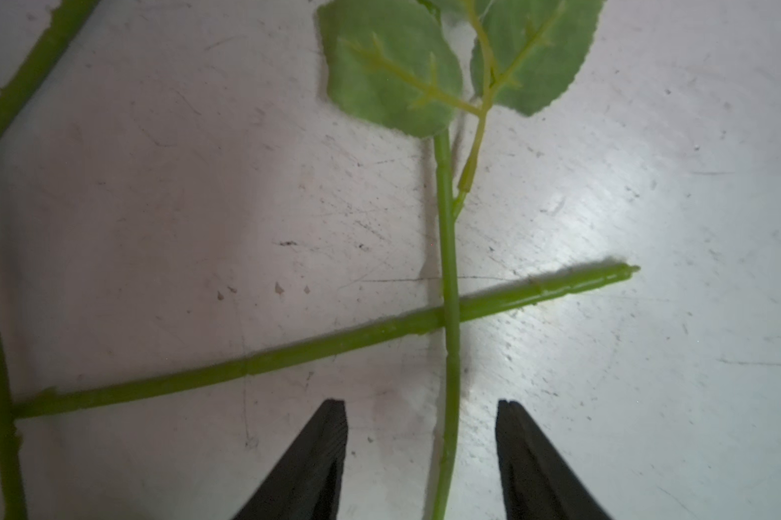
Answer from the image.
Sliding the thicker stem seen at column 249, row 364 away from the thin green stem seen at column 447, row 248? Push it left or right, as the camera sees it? left
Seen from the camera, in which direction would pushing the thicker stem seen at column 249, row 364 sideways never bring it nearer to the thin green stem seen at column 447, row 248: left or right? left
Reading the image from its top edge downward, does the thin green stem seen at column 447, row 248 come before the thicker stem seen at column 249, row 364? yes
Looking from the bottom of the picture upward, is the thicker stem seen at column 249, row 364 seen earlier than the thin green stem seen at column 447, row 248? yes
